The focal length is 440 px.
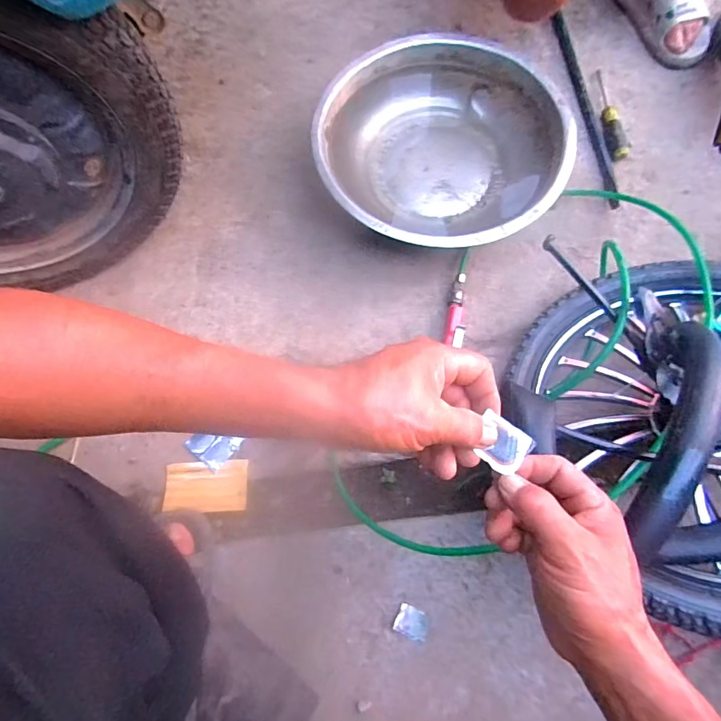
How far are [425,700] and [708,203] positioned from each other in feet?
2.823

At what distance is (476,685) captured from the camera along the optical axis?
0.537 meters

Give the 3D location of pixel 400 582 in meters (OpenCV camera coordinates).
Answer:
(0.051, 0.287, 0.566)

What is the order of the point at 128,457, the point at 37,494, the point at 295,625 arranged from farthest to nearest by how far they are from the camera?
the point at 128,457 > the point at 295,625 > the point at 37,494

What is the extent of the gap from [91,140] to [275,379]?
464 mm

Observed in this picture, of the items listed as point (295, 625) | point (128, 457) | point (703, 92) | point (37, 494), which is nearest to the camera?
point (37, 494)

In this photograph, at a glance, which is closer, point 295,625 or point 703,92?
point 295,625

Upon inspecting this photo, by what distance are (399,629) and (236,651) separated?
0.200m

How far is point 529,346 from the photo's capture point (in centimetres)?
59.6

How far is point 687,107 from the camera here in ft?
2.548

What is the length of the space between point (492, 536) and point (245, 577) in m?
0.377

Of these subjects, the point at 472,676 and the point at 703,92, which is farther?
the point at 703,92

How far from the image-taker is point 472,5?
0.847m

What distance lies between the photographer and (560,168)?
0.622 metres

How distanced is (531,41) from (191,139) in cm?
66.0

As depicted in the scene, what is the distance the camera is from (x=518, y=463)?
0.300m

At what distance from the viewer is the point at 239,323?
2.179 ft

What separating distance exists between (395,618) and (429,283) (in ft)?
1.533

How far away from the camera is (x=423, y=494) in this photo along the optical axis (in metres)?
0.620

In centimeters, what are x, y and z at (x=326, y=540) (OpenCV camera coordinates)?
(-4.4, 23.1, 56.0)

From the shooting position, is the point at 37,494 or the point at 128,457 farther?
the point at 128,457

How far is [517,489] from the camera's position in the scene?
11.25 inches

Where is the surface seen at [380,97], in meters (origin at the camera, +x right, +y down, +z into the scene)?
(0.033, -0.425, 0.707)
